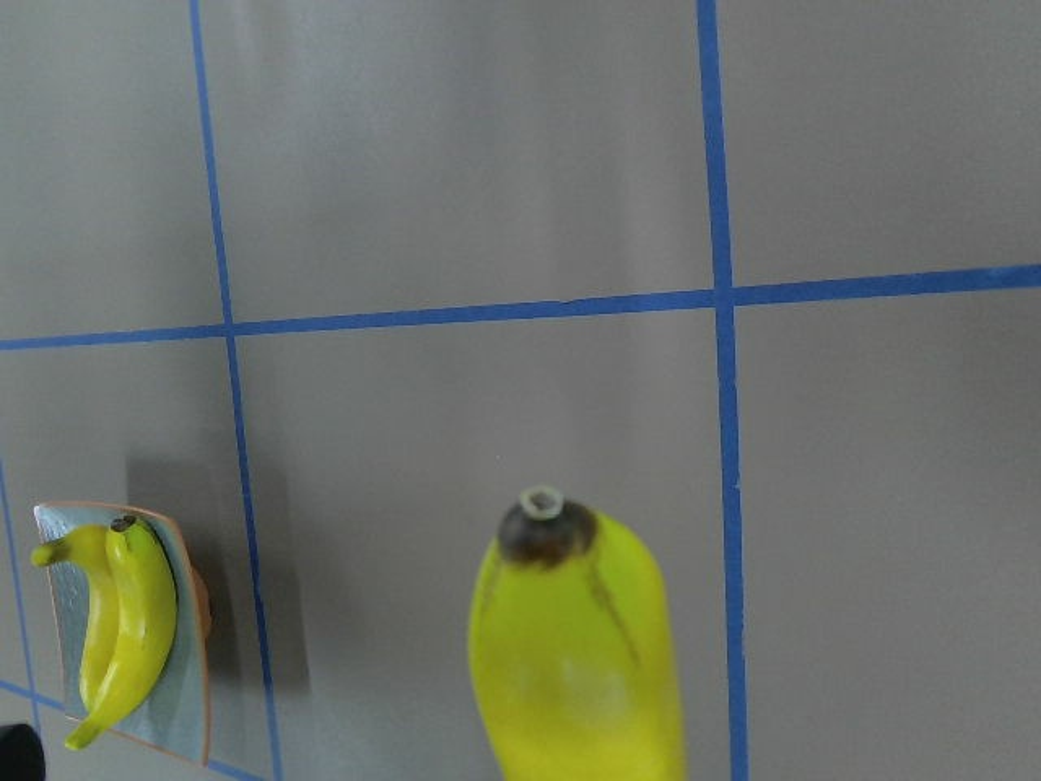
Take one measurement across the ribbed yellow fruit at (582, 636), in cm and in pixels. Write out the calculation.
Real span ≈ 3.7 cm
Endpoints: (469, 651), (670, 626)
Span in pixels = √((670 − 469)² + (651 − 626)²) = 203 px
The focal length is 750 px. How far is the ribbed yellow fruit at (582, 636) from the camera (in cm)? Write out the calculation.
Distance = focal length × real span ÷ span in pixels = 750 × 3.7 ÷ 203 = 13.7 cm
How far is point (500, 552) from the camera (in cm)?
13.0
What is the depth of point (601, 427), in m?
0.455
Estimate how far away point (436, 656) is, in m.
0.544
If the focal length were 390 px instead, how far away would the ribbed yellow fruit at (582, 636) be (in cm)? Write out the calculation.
Distance = focal length × real span ÷ span in pixels = 390 × 3.7 ÷ 203 = 7.1 cm
